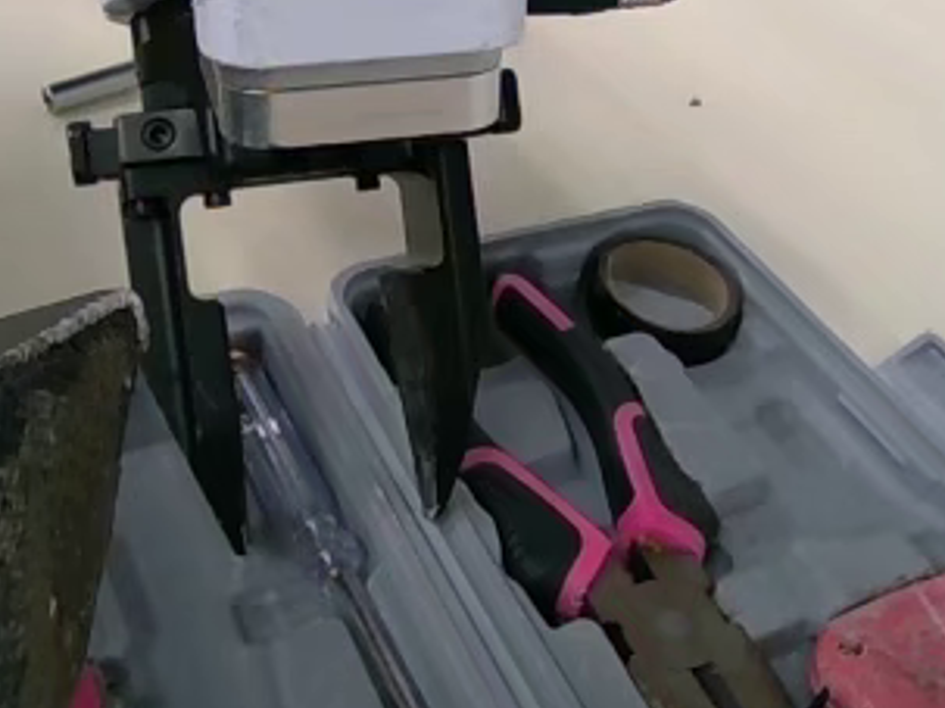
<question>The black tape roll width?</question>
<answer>43 mm</answer>
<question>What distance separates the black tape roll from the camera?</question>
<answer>326 mm</answer>
